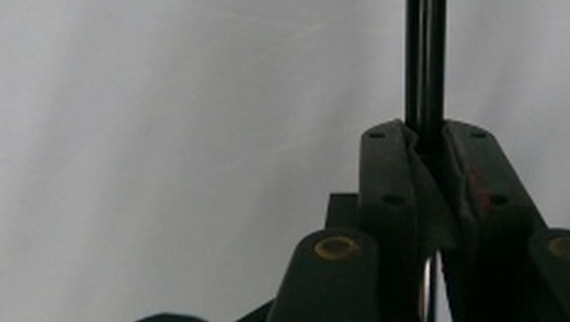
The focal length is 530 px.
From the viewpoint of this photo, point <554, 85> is 129 millimeters away.
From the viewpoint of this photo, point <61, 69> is 163 millimeters away.
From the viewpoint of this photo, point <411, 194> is 76 millimeters away.
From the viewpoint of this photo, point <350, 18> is 138 millimeters away.
